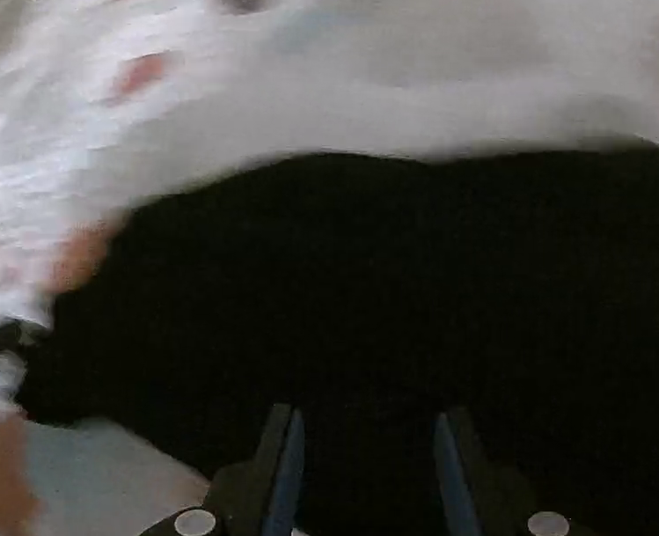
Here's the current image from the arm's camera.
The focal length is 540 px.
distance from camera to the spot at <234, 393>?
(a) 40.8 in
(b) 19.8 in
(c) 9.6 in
c
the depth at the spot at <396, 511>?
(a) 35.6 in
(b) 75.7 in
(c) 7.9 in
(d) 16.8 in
c
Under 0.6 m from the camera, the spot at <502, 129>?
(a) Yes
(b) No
a
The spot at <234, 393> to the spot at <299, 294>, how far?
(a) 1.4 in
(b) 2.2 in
b
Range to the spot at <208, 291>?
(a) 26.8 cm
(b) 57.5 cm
a
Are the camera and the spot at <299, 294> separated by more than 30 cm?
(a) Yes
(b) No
b
